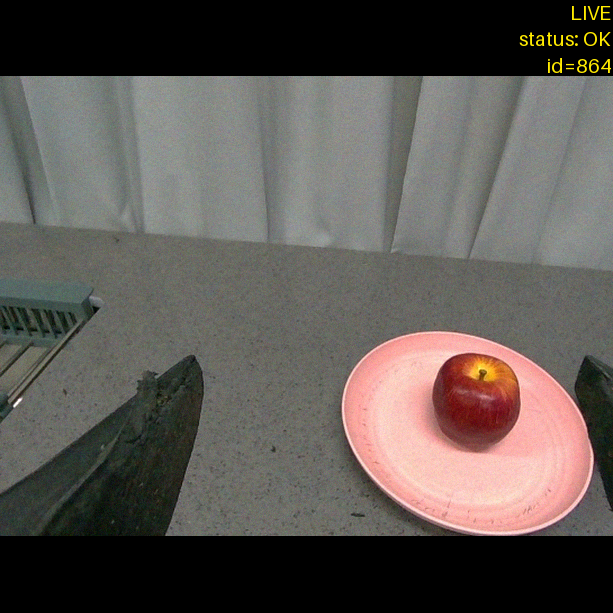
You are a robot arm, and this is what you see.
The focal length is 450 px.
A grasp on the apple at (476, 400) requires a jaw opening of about 7.3 cm.
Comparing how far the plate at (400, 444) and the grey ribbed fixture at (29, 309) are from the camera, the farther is the grey ribbed fixture.
